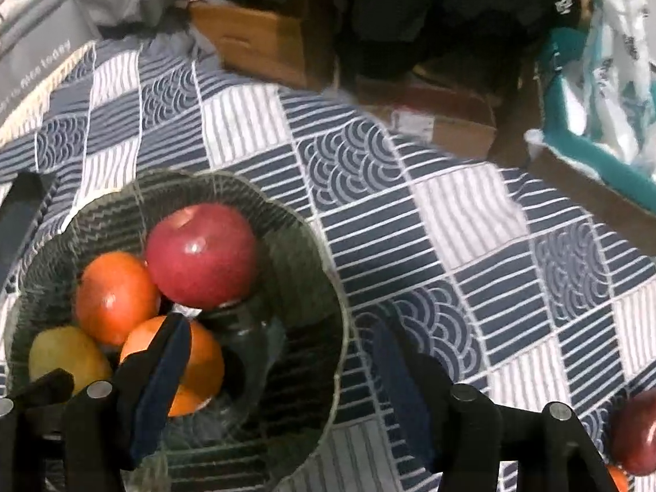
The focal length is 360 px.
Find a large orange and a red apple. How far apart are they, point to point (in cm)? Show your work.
Large orange: pixel (116, 292), depth ≈ 20.4 cm
Red apple: pixel (201, 251), depth ≈ 20.3 cm
Offset across the image ≈ 6.4 cm
Depth offset = 20.4 - 20.3 = 0.1 cm
Total distance = √(offset across the image² + depth offset²) = √(6.4² + 0.1²) = 6.4 cm
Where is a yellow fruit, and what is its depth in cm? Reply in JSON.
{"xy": [65, 347], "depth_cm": 18.3}
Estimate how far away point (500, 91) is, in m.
0.55
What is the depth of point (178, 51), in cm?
73.4
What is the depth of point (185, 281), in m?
0.20
